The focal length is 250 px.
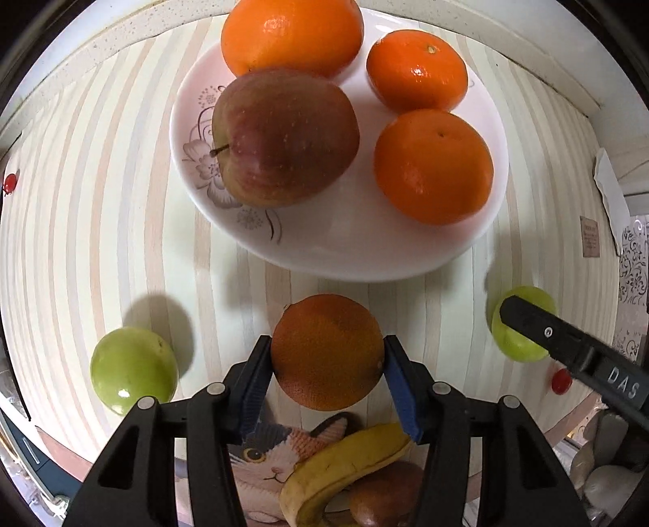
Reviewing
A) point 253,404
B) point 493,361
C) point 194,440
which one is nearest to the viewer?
point 194,440

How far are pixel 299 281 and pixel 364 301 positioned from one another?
39mm

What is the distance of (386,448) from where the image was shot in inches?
4.60

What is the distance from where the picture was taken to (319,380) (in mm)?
92

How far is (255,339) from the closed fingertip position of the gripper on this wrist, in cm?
4.2

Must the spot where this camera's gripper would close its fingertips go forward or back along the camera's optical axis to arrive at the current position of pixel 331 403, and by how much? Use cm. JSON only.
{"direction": "back", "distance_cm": 3.6}

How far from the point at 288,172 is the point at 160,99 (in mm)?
157

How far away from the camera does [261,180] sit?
8.3cm

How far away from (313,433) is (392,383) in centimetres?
8.8

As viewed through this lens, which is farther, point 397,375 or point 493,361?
point 493,361

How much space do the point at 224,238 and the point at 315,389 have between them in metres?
0.096

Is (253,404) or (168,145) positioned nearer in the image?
(253,404)

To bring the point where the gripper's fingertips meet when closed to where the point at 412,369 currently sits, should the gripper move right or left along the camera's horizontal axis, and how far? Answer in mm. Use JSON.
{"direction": "right", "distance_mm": 32}

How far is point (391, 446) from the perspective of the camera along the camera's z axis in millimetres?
117

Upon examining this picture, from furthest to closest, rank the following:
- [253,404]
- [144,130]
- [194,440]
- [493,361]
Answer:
1. [493,361]
2. [144,130]
3. [253,404]
4. [194,440]

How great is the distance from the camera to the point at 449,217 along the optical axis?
10.3 cm

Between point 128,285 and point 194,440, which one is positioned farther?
point 128,285

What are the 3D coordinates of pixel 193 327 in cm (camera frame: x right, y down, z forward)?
(-8.1, 3.2, 13.5)

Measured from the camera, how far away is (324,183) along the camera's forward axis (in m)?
0.097

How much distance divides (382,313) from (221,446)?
0.380ft

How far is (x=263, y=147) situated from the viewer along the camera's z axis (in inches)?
2.93

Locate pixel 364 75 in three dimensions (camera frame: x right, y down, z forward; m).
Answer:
(0.028, -0.144, 0.135)

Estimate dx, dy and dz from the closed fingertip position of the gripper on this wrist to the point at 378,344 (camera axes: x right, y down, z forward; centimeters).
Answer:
(2.3, -0.5, -2.9)

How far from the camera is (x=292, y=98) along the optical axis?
2.81 inches

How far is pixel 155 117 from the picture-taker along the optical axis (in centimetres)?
12.4

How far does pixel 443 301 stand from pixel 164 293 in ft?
0.586

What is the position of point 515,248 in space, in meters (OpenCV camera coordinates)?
(0.150, -0.021, 0.155)
